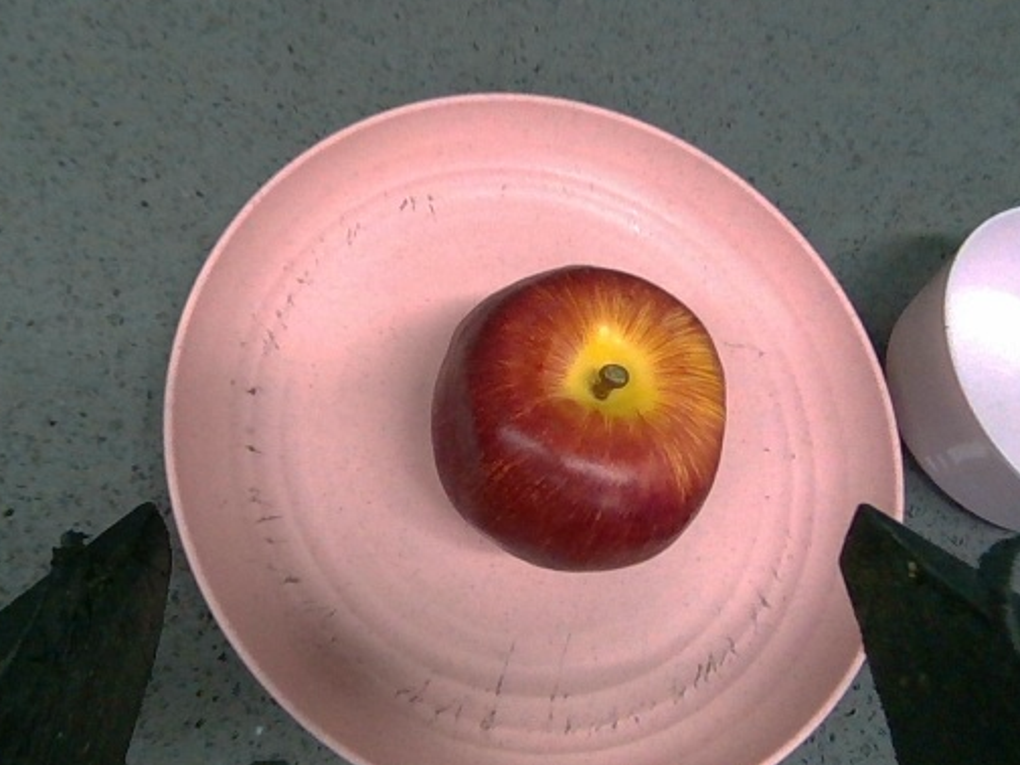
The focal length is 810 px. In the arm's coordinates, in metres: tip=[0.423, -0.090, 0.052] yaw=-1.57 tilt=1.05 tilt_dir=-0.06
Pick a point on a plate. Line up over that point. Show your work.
Plate: pixel (506, 689)
Spot straight below the gripper: (393, 702)
Error right in the picture ≈ 0.033 m
Error up in the picture ≈ 0.006 m
Picture right, in the arm's axes = (cos(yaw), sin(yaw)) = (cos(-1.57), sin(-1.57)) = (0.001, -1.000)
Picture up, in the arm's axes = (-sin(yaw), cos(yaw)) = (1.000, 0.001)
Move = error right · picture right + error up · picture up = 0.033 · (0.001, -1.000) + 0.006 · (1.000, 0.001) = (0.006, -0.033) m
Target = tip + move = (0.423, -0.090) + (0.006, -0.033) = (0.429, -0.123) m
Length of the move = √(0.006² + (-0.033)²) = 0.034 m
Lined up to begin with (within 0.02 m)? 0.034 ≥ 0.02, so no
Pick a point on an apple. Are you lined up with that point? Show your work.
Apple: pixel (577, 399)
Spot straight below the gripper: (393, 702)
Error right in the picture ≈ 0.034 m
Error up in the picture ≈ 0.057 m
Picture right, in the arm's axes = (cos(yaw), sin(yaw)) = (cos(-1.57), sin(-1.57)) = (0.001, -1.000)
Picture up, in the arm's axes = (-sin(yaw), cos(yaw)) = (1.000, 0.001)
Move = error right · picture right + error up · picture up = 0.034 · (0.001, -1.000) + 0.057 · (1.000, 0.001) = (0.057, -0.034) m
Target = tip + move = (0.423, -0.090) + (0.057, -0.034) = (0.480, -0.124) m
Length of the move = √(0.057² + (-0.034)²) = 0.066 m
Lined up (within 0.02 m)? 0.066 ≥ 0.02, so no
